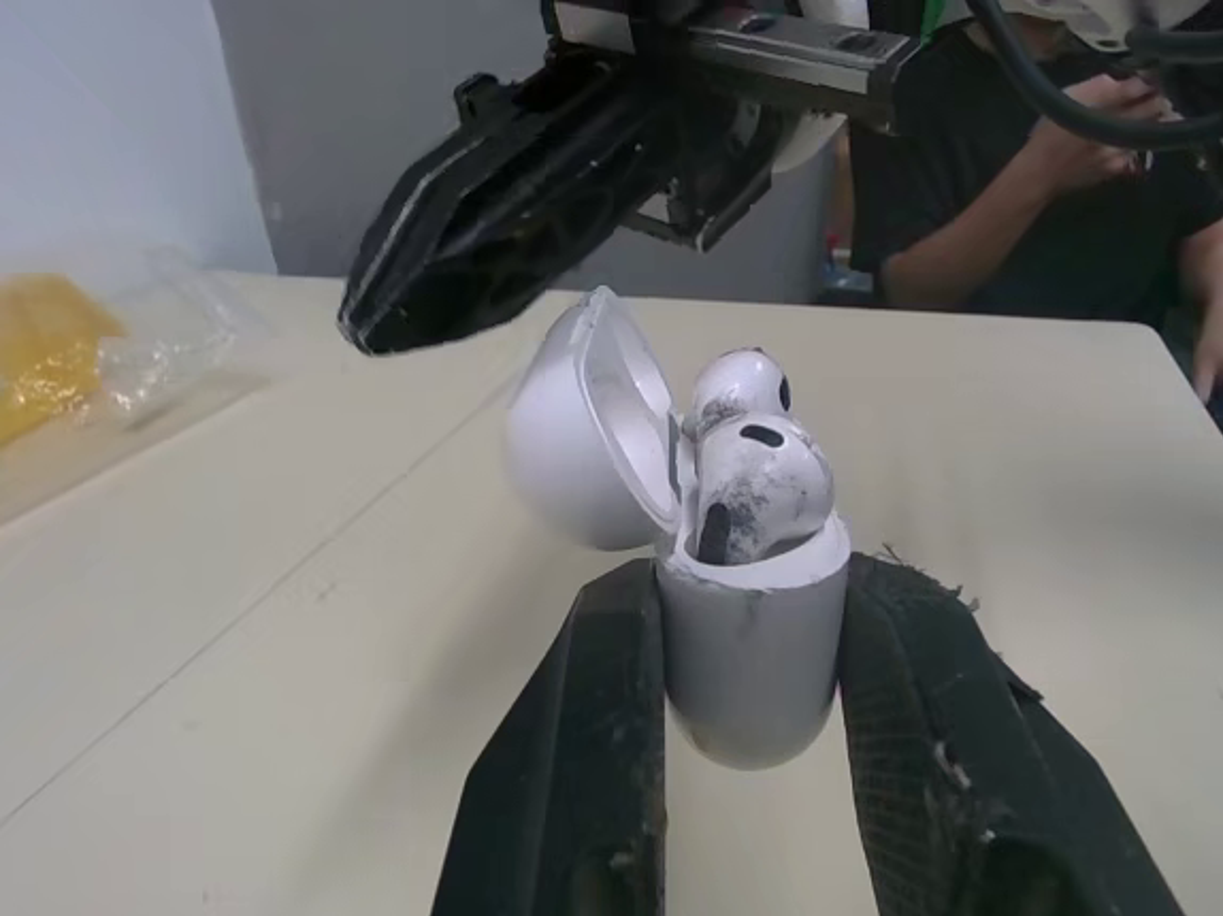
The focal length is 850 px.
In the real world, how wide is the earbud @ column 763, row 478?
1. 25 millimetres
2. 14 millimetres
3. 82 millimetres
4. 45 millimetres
2. 14 millimetres
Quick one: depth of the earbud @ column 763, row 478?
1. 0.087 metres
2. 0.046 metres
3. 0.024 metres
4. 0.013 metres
1. 0.087 metres
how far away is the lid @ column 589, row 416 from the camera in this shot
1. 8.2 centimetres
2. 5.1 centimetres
1. 8.2 centimetres
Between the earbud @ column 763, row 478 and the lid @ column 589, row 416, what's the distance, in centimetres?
1.9 centimetres.
